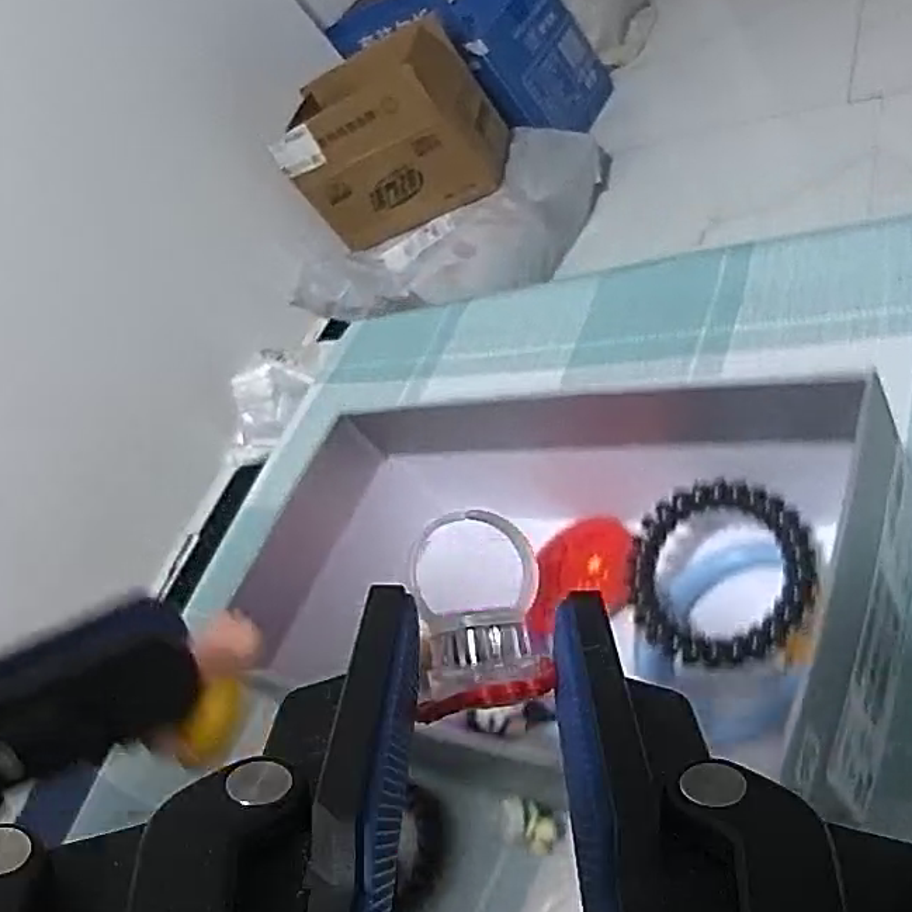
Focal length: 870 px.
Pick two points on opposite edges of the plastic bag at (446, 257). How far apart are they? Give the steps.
Physical size ≈ 45.1 cm
Opposite edges: (347, 320), (606, 158)
Apparent size = √((606 − 347)² + (320 − 158)²) = 305 px
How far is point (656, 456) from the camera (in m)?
0.237
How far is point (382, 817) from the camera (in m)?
0.078
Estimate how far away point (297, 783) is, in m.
0.078
